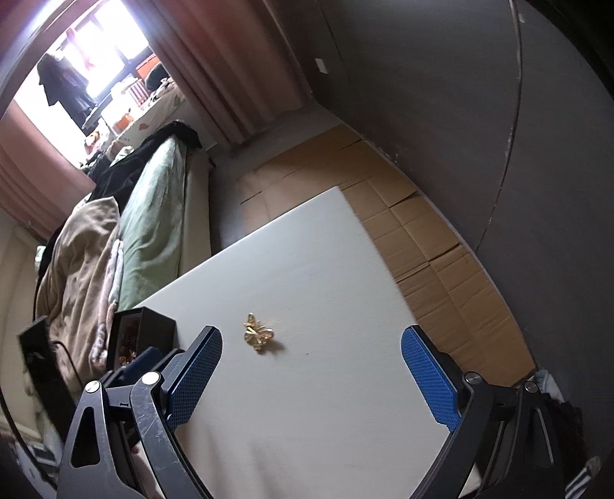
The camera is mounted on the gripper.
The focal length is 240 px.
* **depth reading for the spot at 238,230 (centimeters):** 103.0
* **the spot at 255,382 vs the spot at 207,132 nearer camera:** spot at 255,382
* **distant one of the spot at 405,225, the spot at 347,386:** spot at 405,225
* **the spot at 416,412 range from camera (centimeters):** 14.9
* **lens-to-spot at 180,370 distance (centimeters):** 7.3
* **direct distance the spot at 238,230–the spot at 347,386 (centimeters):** 95.6
